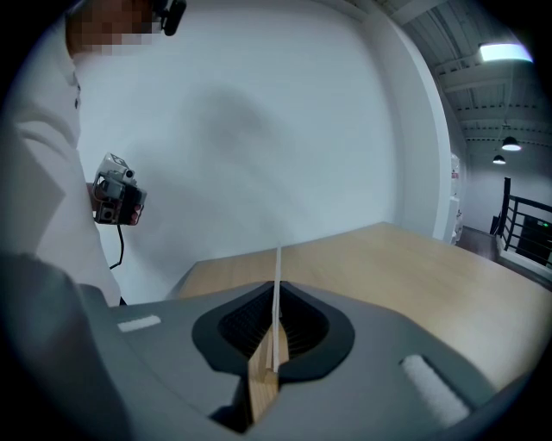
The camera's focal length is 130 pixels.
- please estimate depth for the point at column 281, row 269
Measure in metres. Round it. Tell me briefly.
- Maybe 0.40 metres.
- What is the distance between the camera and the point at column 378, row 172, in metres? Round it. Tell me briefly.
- Approximately 0.57 metres.
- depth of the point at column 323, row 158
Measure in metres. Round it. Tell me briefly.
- Close to 0.49 metres.
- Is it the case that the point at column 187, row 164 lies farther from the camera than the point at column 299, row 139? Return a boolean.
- False
